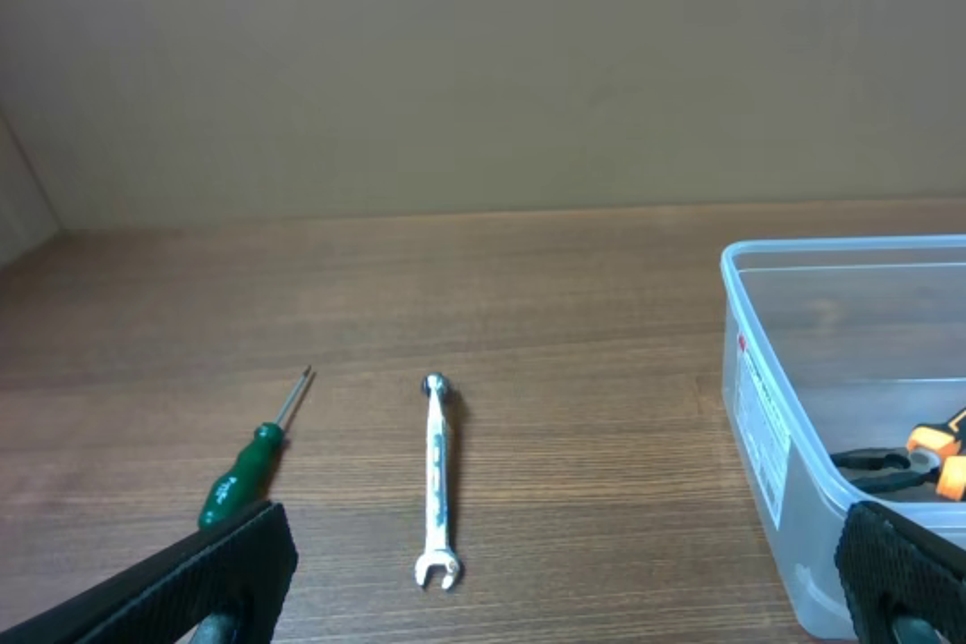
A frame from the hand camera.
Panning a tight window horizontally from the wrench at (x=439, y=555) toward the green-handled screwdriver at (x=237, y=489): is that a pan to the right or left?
left
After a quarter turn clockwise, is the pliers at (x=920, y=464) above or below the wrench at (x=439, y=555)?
below
